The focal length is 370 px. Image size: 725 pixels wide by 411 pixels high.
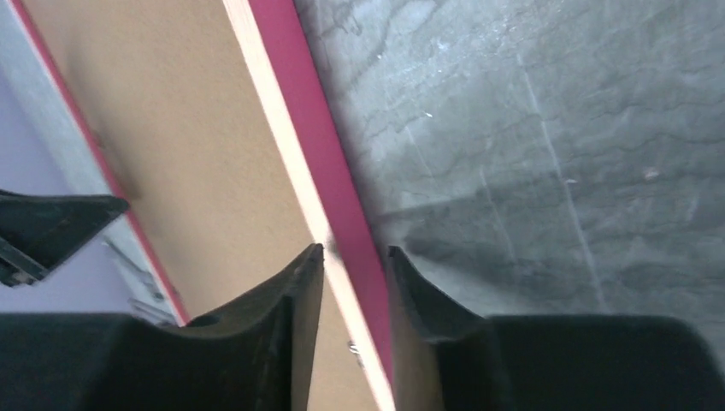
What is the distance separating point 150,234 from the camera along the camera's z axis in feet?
1.286

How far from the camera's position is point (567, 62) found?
9.0 centimetres

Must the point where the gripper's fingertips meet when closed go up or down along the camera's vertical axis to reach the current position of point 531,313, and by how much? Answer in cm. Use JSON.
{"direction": "down", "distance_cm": 2.0}

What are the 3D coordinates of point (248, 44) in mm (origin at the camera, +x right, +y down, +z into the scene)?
(-44, -58, 134)

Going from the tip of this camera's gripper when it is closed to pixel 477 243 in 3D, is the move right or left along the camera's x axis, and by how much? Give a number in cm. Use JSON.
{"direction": "right", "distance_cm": 4.4}

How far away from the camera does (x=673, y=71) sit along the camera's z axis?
78 mm

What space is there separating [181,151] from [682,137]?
26.4 centimetres

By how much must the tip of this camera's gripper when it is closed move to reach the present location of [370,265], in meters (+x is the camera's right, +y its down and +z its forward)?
(0.006, 0.009, 0.018)

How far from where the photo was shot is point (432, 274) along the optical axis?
15.2cm

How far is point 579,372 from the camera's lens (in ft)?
0.099

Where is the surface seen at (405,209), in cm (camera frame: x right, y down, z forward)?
(1.4, 0.2, 14.6)

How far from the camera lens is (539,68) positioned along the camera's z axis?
9.5 cm

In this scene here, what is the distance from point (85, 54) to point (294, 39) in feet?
0.889

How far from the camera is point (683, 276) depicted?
93 mm

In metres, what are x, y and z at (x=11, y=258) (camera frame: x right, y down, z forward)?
(-0.274, 0.042, 0.282)

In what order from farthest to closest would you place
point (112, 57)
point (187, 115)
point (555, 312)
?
point (112, 57), point (187, 115), point (555, 312)

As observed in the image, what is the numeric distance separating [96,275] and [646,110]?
2.818 ft

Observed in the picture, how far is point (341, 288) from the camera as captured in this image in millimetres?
164

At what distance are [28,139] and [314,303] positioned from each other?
2.631ft

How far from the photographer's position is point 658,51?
7.8 centimetres

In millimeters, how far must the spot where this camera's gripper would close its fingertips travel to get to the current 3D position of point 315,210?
23

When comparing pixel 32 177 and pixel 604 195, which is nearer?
pixel 604 195

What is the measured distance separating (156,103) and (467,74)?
22.6 cm

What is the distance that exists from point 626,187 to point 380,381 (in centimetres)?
13.7

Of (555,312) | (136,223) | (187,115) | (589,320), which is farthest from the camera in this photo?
(136,223)

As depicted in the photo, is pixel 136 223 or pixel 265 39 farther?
pixel 136 223

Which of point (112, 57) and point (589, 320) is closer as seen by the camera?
point (589, 320)
